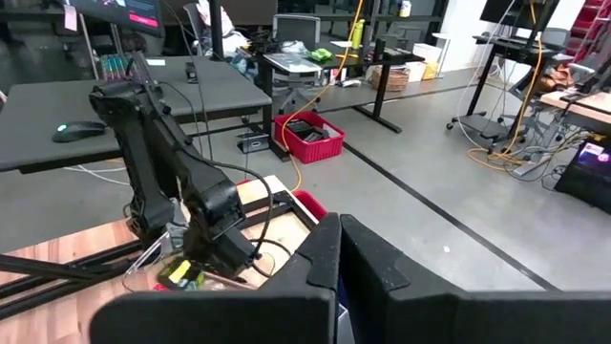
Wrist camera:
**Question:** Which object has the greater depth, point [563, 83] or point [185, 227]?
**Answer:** point [563, 83]

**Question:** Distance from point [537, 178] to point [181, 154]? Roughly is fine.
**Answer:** around 315 cm

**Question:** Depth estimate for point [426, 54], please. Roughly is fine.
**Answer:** around 485 cm

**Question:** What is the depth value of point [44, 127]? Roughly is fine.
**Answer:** around 89 cm

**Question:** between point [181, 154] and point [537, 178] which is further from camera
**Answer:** point [537, 178]

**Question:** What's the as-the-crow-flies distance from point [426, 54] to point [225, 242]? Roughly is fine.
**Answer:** around 516 cm

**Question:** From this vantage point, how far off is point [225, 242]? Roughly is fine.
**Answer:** around 49 cm

